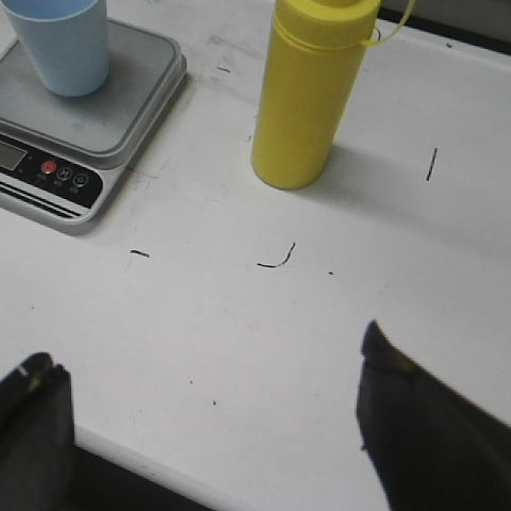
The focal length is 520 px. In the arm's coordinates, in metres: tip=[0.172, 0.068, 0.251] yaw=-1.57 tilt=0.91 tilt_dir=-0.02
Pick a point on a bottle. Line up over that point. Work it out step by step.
Bottle: at (318, 42)
Going straight down, the gripper lands at: (203, 503)
Offset right in the image ≈ 0.068 m
Offset up in the image ≈ 0.226 m
Image right, in the arm's axes = (cos(yaw), sin(yaw)) = (cos(-1.57), sin(-1.57)) = (0.001, -1.000)
Image up, in the arm's axes = (-sin(yaw), cos(yaw)) = (1.000, 0.001)
Move = offset right · image right + offset up · image up = 0.068 · (0.001, -1.000) + 0.226 · (1.000, 0.001) = (0.226, -0.068) m
New position = tip + move = (0.172, 0.068) + (0.226, -0.068) = (0.398, 0.000) m
Length of the move = √(0.226² + (-0.068)²) = 0.236 m
Lined up to begin with (within 0.02 m)? 0.236 ≥ 0.02, so no
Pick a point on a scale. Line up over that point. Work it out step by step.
Scale: at (35, 151)
Going straight down, the gripper lands at: (203, 503)
Offset right in the image ≈ -0.133 m
Offset up in the image ≈ 0.253 m
Image right, in the arm's axes = (cos(yaw), sin(yaw)) = (cos(-1.57), sin(-1.57)) = (0.001, -1.000)
Image up, in the arm's axes = (-sin(yaw), cos(yaw)) = (1.000, 0.001)
Move = offset right · image right + offset up · image up = -0.133 · (0.001, -1.000) + 0.253 · (1.000, 0.001) = (0.253, 0.133) m
New position = tip + move = (0.172, 0.068) + (0.253, 0.133) = (0.425, 0.201) m
Length of the move = √(0.253² + 0.133²) = 0.286 m
Lined up to begin with (within 0.02 m)? 0.286 ≥ 0.02, so no
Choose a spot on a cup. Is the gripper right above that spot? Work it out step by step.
Cup: at (61, 32)
Going straight down, the gripper lands at: (203, 503)
Offset right in the image ≈ -0.095 m
Offset up in the image ≈ 0.280 m
Image right, in the arm's axes = (cos(yaw), sin(yaw)) = (cos(-1.57), sin(-1.57)) = (0.001, -1.000)
Image up, in the arm's axes = (-sin(yaw), cos(yaw)) = (1.000, 0.001)
Move = offset right · image right + offset up · image up = -0.095 · (0.001, -1.000) + 0.280 · (1.000, 0.001) = (0.280, 0.095) m
New position = tip + move = (0.172, 0.068) + (0.280, 0.095) = (0.452, 0.163) m
Length of the move = √(0.280² + 0.095²) = 0.296 m
Lined up (within 0.02 m)? 0.296 ≥ 0.02, so no
